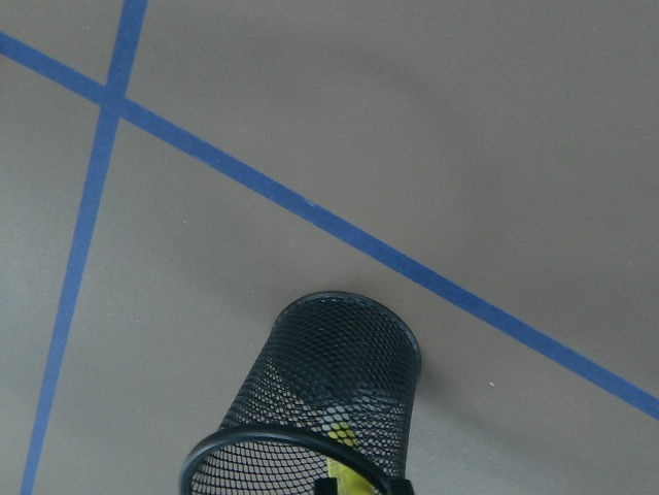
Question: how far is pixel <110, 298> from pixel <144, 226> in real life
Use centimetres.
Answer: 5.8 centimetres

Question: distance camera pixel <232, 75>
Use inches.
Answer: 8.0 inches

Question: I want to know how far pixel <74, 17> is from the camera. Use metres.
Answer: 0.208 metres

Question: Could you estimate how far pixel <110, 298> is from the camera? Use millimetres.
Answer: 276 millimetres

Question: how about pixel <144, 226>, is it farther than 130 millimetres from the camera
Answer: Yes

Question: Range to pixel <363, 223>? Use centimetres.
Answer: 22.0 centimetres

